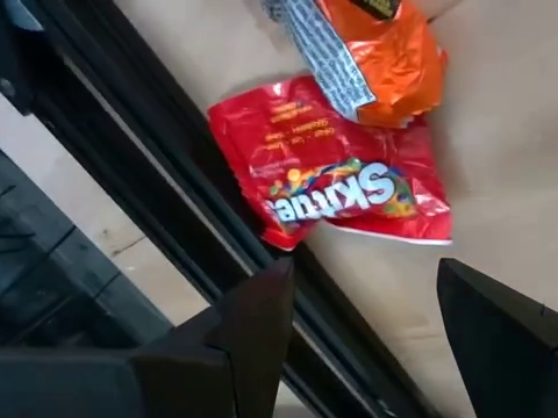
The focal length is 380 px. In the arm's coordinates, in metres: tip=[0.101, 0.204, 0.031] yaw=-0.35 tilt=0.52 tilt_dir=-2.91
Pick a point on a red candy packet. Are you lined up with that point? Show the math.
Red candy packet: at (340, 185)
Spot straight below the gripper: (400, 224)
Gap right in the picture ≈ -0.021 m
Gap up in the picture ≈ 0.011 m
Picture right, in the arm's axes = (cos(yaw), sin(yaw)) = (cos(-0.35), sin(-0.35)) = (0.939, -0.343)
Picture up, in the arm's axes = (-sin(yaw), cos(yaw)) = (0.343, 0.939)
Move = gap right × picture right + gap up × picture up = -0.021 × (0.939, -0.343) + 0.011 × (0.343, 0.939) = (-0.016, 0.018) m
Goal = tip + move = (0.101, 0.204) + (-0.016, 0.018) = (0.085, 0.222) m
Length of the move = √((-0.016)² + 0.018²) = 0.024 m
Lined up (within 0.02 m)? 0.024 ≥ 0.02, so no
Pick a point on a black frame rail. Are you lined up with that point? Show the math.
Black frame rail: at (161, 174)
Spot straight below the gripper: (400, 224)
Gap right in the picture ≈ -0.114 m
Gap up in the picture ≈ -0.008 m, ignoring height (the point only appears above the landing spot because of the viewpoint)
Picture right, in the arm's axes = (cos(yaw), sin(yaw)) = (cos(-0.35), sin(-0.35)) = (0.939, -0.343)
Picture up, in the arm's axes = (-sin(yaw), cos(yaw)) = (0.343, 0.939)
Move = gap right × picture right + gap up × picture up = -0.114 × (0.939, -0.343) + (-0.008) × (0.343, 0.939) = (-0.110, 0.032) m
Goal = tip + move = (0.101, 0.204) + (-0.110, 0.032) = (-0.009, 0.236) m
Length of the move = √((-0.110)² + 0.032²) = 0.115 m
Lined up (within 0.02 m)? 0.115 ≥ 0.02, so no
